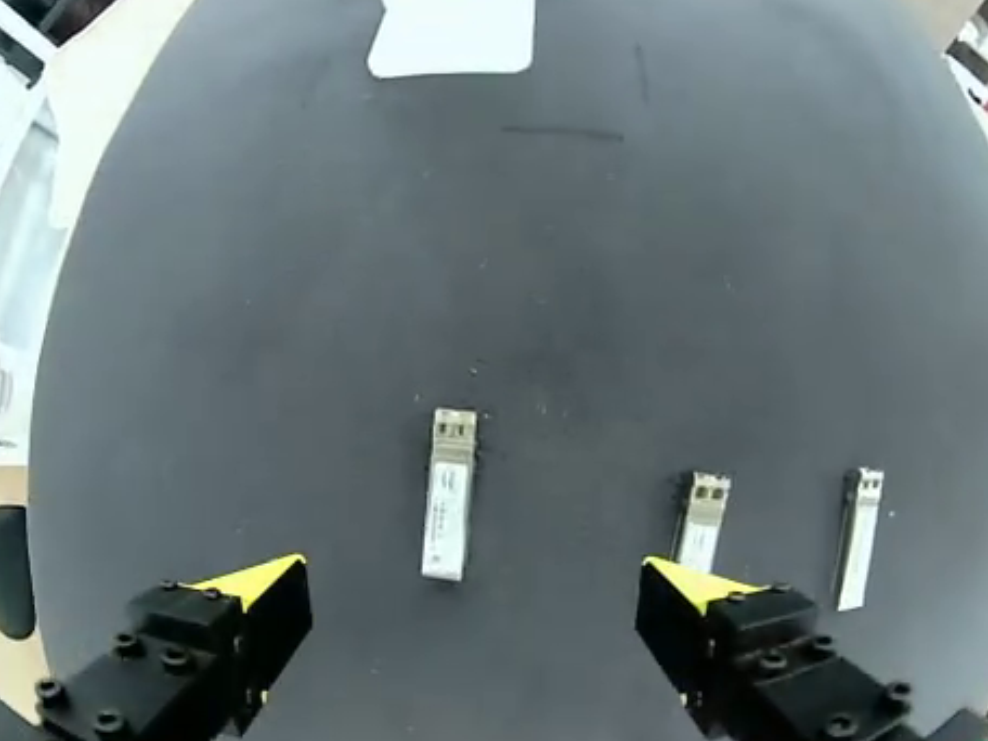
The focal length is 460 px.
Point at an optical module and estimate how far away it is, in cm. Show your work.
Position in the image: (449, 492)
Opposite edges: (441, 578), (456, 410)
Apparent size = sqrt((456 - 441)^2 + (578 - 410)^2) = 169 px
True size: about 5.8 cm
Distance = focal length * true size / apparent size = 460 * 5.8 / 169 = 15.8 cm
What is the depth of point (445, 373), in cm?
16.1
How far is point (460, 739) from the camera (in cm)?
14.2
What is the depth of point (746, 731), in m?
0.05
